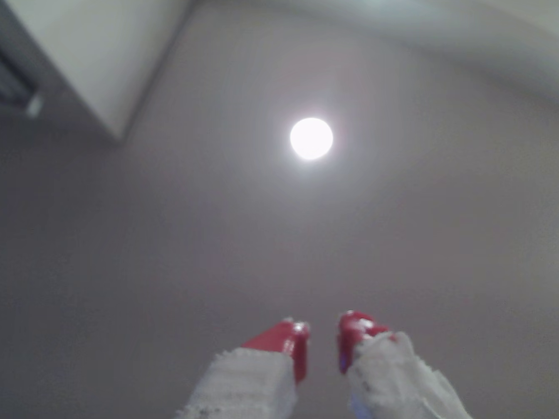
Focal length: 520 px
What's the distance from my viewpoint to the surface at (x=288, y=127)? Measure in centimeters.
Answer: 88.4 cm.
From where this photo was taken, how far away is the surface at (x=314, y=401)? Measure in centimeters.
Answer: 79.2 cm.
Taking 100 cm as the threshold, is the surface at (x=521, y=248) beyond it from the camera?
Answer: Nope.
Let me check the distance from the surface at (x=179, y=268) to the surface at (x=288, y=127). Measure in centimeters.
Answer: 30.4 cm.
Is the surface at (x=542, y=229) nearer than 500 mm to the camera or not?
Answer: Nope.
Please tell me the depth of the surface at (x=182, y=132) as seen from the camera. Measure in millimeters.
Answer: 883 mm.
